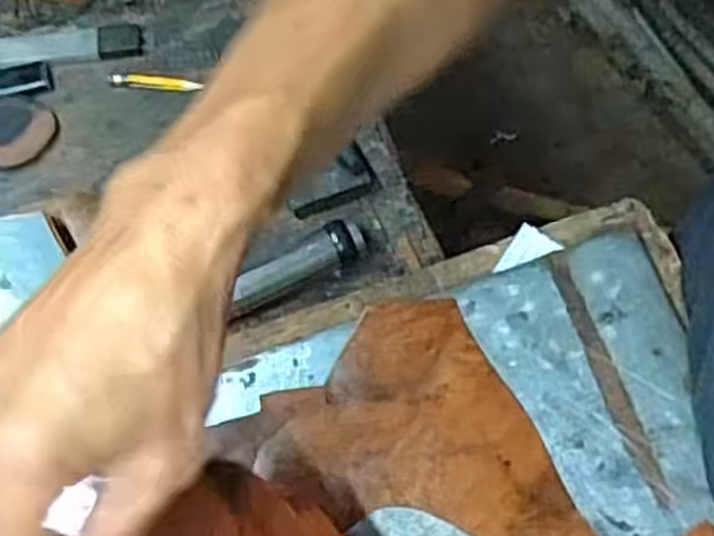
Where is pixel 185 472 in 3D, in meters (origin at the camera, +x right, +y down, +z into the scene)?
(-0.053, 0.064, 0.257)

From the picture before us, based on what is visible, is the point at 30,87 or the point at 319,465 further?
the point at 30,87

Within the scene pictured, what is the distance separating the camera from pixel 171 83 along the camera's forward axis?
1.810ft

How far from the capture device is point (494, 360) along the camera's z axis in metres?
0.439

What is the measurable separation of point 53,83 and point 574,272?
35.2 cm

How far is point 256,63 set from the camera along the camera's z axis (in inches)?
11.43

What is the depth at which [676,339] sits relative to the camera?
439 millimetres

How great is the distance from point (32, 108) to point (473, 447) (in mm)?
347

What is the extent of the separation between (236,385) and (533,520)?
0.166m

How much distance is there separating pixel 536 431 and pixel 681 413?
0.245 feet

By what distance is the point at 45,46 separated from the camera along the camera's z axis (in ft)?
1.829

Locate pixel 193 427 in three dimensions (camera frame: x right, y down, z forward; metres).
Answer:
(-0.050, 0.049, 0.255)

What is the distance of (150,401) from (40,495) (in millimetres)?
40

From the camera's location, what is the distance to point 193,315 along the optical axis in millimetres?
254

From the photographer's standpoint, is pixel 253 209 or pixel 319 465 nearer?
pixel 253 209

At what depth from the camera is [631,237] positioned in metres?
0.466

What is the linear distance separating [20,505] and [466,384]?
0.253 metres

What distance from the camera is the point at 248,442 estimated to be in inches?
16.87

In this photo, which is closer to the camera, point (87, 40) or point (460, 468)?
point (460, 468)

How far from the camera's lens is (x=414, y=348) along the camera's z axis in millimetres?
438

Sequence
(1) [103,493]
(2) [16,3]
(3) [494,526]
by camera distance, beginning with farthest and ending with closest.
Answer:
(2) [16,3] > (3) [494,526] > (1) [103,493]

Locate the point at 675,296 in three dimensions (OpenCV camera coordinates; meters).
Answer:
(0.174, 0.016, 0.459)

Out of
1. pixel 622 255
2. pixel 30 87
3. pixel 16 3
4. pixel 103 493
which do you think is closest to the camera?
pixel 103 493
